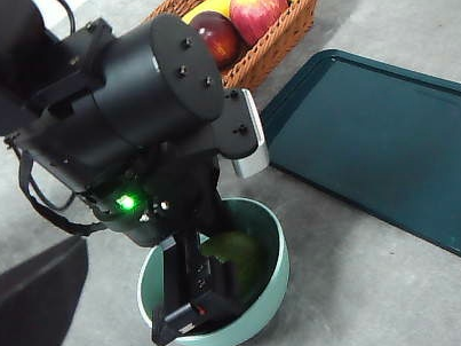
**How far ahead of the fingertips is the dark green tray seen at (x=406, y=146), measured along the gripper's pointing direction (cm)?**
about 33.4cm

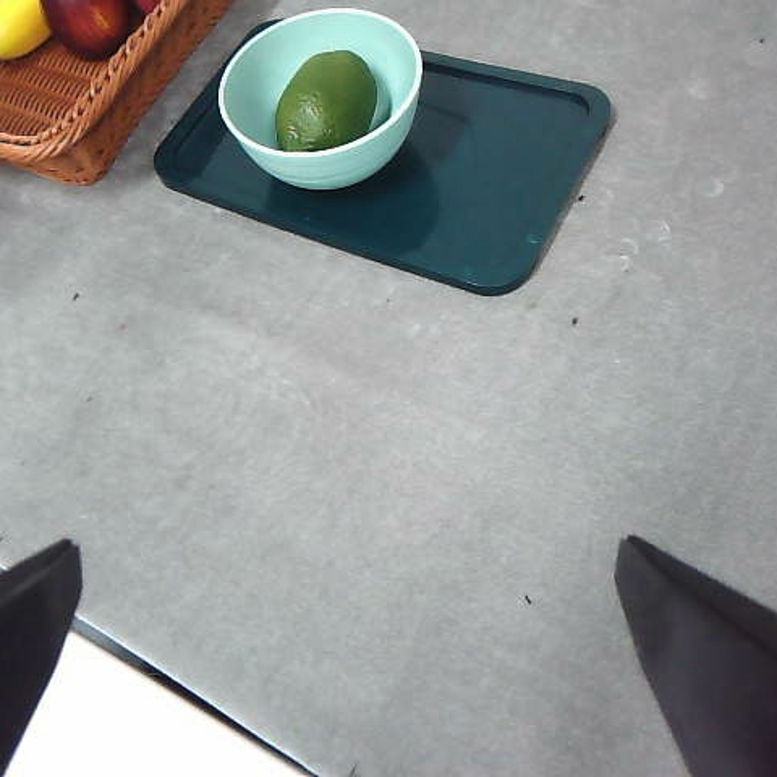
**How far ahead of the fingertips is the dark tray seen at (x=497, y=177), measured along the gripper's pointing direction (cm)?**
about 35.9cm

